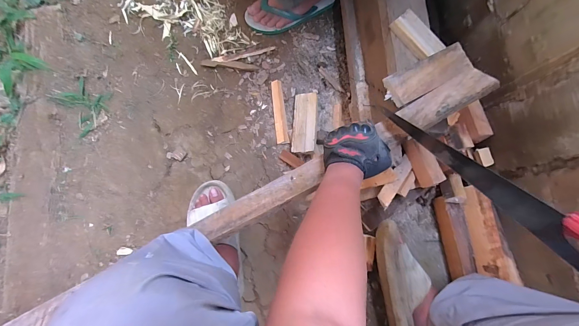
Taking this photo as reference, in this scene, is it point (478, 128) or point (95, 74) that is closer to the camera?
point (478, 128)

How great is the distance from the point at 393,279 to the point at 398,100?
36.2 cm

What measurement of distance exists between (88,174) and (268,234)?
51.6cm

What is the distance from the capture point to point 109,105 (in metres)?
0.775

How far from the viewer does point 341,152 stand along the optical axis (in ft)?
1.421

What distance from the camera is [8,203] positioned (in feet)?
2.361

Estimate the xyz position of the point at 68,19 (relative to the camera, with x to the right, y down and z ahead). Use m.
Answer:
(-0.642, -0.417, 0.803)

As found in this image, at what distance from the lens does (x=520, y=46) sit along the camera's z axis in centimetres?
56.2

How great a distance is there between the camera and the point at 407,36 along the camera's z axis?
1.799ft

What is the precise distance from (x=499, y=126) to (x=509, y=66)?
12.9 cm

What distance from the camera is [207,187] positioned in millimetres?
688

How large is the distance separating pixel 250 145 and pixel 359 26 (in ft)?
1.370

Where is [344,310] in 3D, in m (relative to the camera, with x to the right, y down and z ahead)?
(0.050, 0.135, 0.252)

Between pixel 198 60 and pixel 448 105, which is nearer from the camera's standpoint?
pixel 448 105

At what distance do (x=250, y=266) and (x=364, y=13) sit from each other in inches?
27.46

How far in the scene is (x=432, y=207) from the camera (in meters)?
0.712

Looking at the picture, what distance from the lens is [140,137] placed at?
75.4cm

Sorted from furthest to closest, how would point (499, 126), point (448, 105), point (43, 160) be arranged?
point (43, 160) > point (499, 126) > point (448, 105)

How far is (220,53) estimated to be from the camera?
0.793 metres

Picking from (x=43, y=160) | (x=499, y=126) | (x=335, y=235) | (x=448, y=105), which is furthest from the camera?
(x=43, y=160)

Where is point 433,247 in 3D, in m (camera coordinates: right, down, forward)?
(0.360, 0.212, 0.692)

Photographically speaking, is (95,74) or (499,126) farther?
(95,74)

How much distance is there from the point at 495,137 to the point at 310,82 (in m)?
0.471
